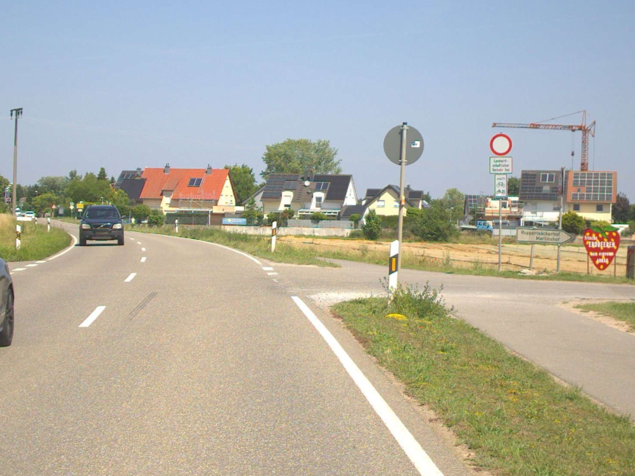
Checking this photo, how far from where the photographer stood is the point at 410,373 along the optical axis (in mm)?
13551

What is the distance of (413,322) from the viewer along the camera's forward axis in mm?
19910

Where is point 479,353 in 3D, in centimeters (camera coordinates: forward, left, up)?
(1667, -181, -128)

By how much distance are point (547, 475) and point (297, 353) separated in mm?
7445

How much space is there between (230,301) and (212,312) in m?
2.87

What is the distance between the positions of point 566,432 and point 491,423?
2.01 feet

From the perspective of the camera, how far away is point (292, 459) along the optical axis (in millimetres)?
9011

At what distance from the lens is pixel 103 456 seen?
29.6ft

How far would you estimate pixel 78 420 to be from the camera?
1059cm

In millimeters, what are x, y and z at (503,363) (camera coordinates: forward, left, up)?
(15367, -1917, -1294)

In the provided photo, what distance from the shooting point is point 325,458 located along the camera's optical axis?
9.02 meters

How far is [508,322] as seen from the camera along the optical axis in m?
22.2

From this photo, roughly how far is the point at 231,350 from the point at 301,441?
20.0ft

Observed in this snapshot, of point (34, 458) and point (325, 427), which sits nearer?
point (34, 458)

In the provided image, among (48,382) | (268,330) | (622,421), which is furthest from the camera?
(268,330)

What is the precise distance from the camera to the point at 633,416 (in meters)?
12.7

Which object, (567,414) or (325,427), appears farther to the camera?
(567,414)

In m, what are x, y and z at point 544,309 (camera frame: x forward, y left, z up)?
(25.25, -3.85, -1.20)

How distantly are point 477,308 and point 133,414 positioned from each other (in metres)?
14.5

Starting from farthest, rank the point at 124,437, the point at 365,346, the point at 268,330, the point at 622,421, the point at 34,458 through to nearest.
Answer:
the point at 268,330 > the point at 365,346 > the point at 622,421 > the point at 124,437 > the point at 34,458

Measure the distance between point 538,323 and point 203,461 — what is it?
14.0 m

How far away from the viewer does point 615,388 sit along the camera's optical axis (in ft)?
48.7
